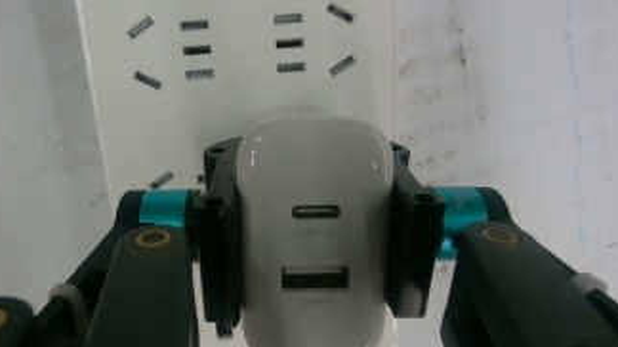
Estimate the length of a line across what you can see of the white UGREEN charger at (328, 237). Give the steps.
True size ≈ 3.2 cm
Opposite edges: (245, 237), (386, 237)
Apparent size = 386 - 245 = 141 px
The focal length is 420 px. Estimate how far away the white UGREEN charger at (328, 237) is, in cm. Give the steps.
Distance = focal length × true size / apparent size = 420 × 3.2 / 141 = 9.5 cm
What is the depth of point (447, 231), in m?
0.088
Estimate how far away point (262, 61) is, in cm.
11.1
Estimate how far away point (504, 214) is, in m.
0.090
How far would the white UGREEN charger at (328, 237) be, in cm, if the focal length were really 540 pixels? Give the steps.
Distance = focal length × true size / apparent size = 540 × 3.2 / 141 = 12.3 cm
